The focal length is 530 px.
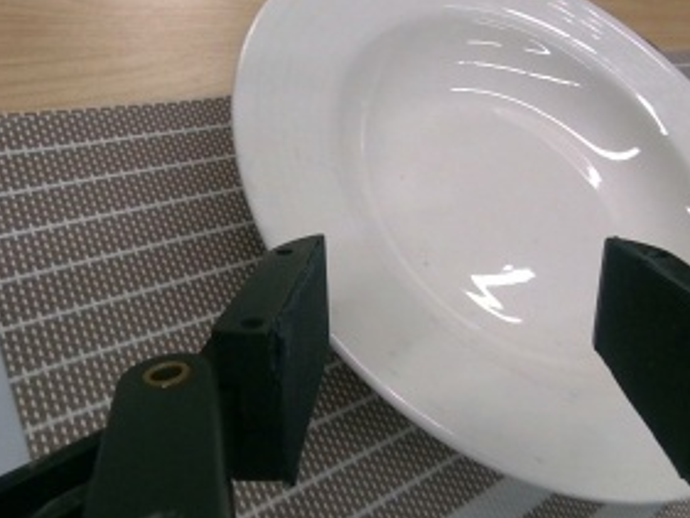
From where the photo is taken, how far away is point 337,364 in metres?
0.155

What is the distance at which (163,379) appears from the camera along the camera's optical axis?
0.073 meters

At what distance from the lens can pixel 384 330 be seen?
12.7 cm

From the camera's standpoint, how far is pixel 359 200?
0.158 meters

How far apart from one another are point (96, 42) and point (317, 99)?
106mm

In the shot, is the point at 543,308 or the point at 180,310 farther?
the point at 543,308

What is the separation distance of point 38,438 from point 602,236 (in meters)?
0.190

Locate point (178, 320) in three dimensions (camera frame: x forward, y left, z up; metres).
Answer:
(0.149, 0.044, -0.017)

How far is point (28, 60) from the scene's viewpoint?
202 millimetres

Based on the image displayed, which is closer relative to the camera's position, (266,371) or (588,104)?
(266,371)

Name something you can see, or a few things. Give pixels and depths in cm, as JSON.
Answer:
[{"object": "placemat", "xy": [99, 244], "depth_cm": 15.3}, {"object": "white deep plate", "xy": [504, 207], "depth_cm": 19.2}]

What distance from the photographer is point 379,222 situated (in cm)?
16.4

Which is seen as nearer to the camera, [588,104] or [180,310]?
[180,310]

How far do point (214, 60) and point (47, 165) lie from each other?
0.299ft

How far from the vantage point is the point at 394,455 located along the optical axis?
0.146 metres

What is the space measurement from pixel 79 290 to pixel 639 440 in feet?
0.496

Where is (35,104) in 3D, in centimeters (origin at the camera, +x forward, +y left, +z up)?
(19.4, 10.3, 5.2)

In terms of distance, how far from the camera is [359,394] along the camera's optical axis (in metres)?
0.152
